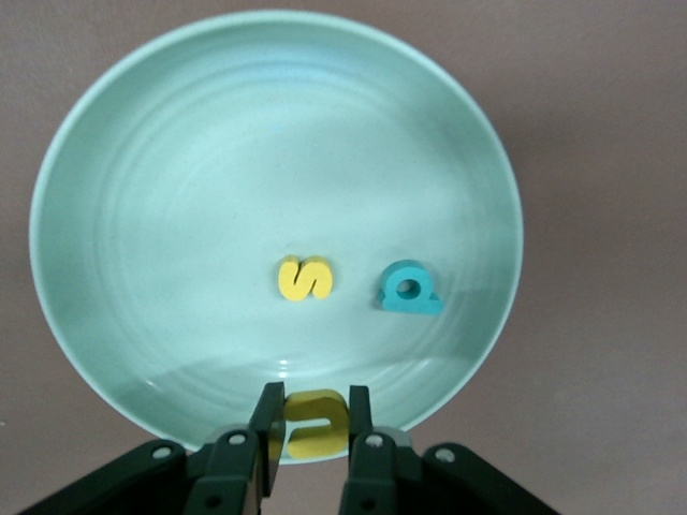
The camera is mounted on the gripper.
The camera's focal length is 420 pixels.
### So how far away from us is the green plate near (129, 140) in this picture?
159 mm

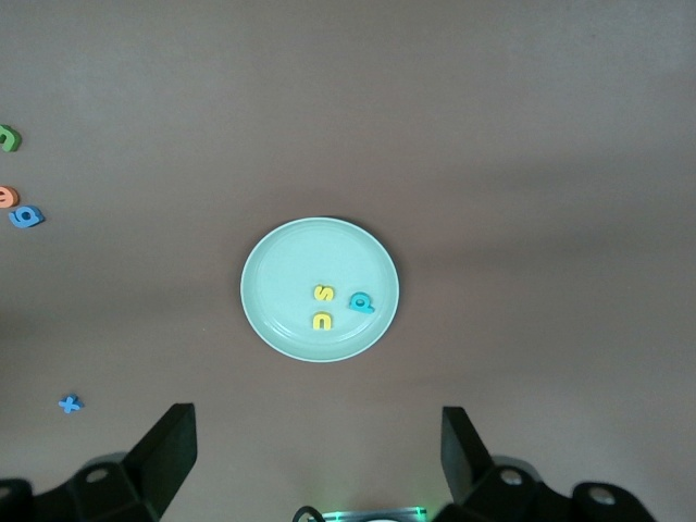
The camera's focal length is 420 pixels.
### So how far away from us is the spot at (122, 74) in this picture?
463 mm

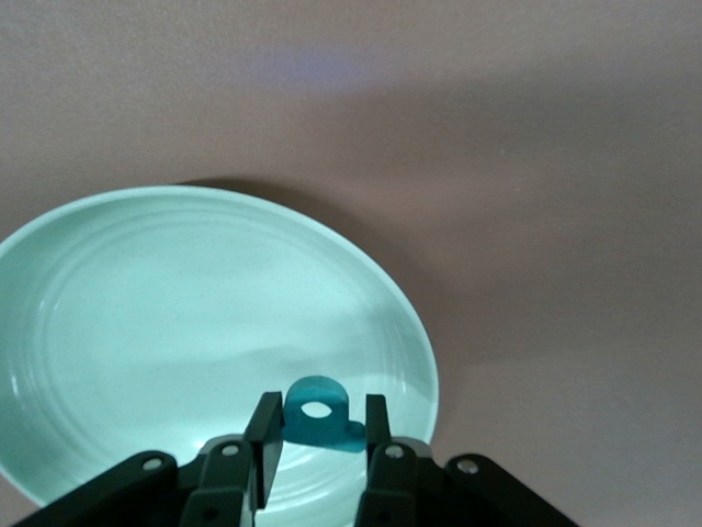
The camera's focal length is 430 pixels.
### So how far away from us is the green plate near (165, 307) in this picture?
183 mm

